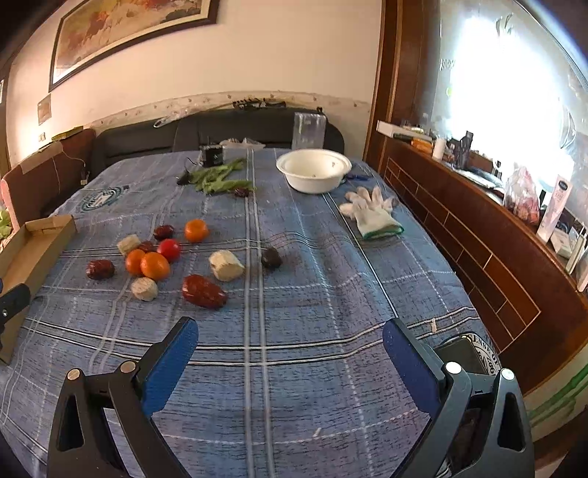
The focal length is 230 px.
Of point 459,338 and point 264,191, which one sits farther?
point 264,191

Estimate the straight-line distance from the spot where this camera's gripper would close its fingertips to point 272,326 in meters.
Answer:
0.086

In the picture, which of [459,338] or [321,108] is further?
[321,108]

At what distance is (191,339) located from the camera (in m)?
0.099

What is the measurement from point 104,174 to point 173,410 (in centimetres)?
75.6

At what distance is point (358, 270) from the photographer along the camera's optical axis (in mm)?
253

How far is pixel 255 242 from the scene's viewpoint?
11.94 inches

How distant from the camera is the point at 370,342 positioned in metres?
0.186

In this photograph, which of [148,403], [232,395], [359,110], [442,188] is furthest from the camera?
[359,110]

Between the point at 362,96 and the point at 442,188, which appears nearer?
the point at 442,188

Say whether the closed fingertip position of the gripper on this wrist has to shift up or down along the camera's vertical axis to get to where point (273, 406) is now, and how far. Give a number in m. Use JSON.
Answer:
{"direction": "down", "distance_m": 0.081}

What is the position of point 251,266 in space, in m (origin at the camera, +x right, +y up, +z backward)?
(-0.046, -0.015, -0.268)

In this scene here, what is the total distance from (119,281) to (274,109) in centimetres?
139.1

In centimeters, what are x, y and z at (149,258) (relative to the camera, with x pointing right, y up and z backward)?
(-16.1, -0.5, -22.3)

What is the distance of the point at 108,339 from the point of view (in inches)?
6.45

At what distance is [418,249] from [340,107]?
4.806 feet

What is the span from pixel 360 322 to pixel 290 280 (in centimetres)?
9.1

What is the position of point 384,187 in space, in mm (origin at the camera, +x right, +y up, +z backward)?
(225, 160, -492)

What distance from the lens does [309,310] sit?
0.225 m

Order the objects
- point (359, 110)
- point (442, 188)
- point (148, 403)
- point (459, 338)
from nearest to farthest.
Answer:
1. point (148, 403)
2. point (459, 338)
3. point (442, 188)
4. point (359, 110)

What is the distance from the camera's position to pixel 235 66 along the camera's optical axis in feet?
3.682

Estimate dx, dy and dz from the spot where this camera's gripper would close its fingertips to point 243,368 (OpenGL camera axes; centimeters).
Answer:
(-4.1, -6.0, -4.1)

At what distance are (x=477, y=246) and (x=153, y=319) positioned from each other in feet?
2.250

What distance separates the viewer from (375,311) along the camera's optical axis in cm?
20.8

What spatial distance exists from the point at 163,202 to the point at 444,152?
89.7 cm

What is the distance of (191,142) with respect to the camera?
119.2 cm

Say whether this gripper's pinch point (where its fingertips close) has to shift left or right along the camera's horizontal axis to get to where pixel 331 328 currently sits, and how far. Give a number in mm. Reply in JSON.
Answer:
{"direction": "right", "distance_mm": 39}
